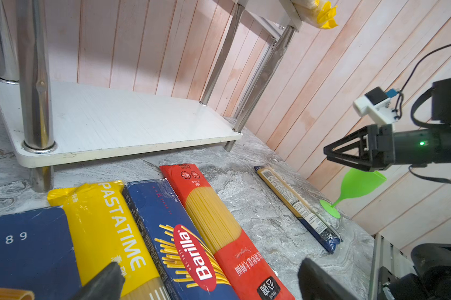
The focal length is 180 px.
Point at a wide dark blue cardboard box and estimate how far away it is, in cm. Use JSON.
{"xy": [205, 298], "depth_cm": 19.3}
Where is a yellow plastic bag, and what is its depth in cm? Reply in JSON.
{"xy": [106, 236], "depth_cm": 20.2}
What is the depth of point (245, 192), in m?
0.455
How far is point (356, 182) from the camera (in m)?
0.547
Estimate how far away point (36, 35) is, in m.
0.152
